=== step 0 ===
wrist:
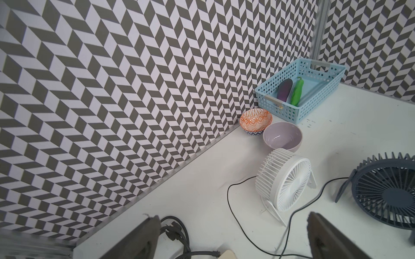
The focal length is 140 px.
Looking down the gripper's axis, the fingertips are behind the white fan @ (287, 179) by 16.8 centimeters.
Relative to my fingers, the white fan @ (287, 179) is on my right.
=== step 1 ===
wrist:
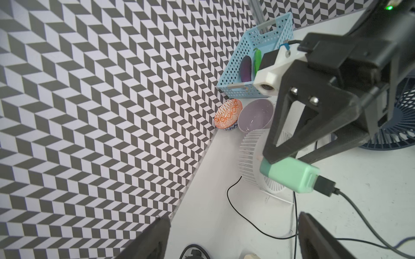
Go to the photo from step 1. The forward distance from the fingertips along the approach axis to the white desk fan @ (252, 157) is 17.3 centimeters.
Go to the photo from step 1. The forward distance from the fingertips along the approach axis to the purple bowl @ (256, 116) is 37.0 centimeters.
